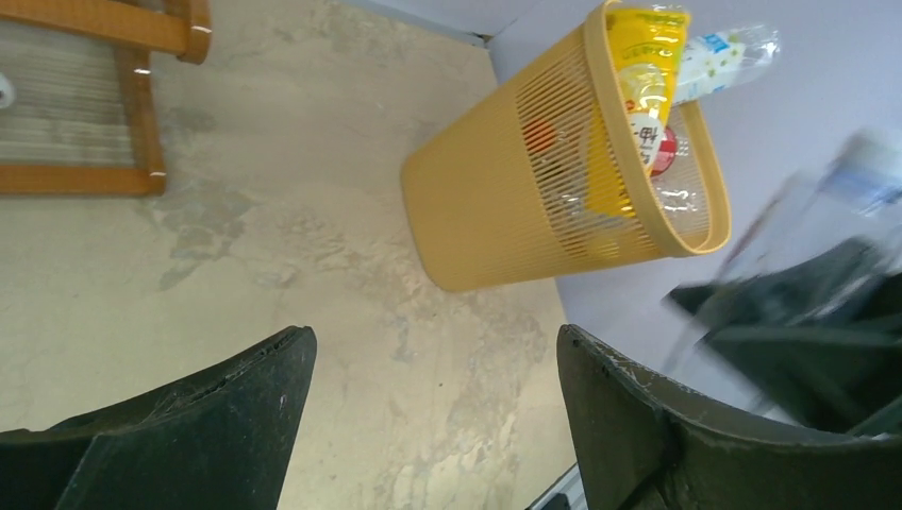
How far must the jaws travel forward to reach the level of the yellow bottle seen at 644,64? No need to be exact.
About 28 cm along the axis.
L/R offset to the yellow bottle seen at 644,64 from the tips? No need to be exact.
From here, 16 cm right.
